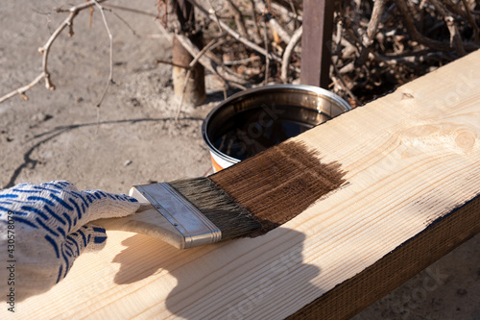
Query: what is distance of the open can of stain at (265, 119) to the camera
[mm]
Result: 833 mm
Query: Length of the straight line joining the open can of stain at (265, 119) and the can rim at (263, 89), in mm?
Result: 37 mm
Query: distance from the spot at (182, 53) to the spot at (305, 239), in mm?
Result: 562 mm
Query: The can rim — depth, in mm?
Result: 817 mm
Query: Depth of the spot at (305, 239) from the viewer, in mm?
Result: 590 mm
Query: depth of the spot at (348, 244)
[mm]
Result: 584 mm
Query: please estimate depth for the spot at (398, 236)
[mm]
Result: 586 mm
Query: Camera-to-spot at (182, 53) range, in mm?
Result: 1084 mm
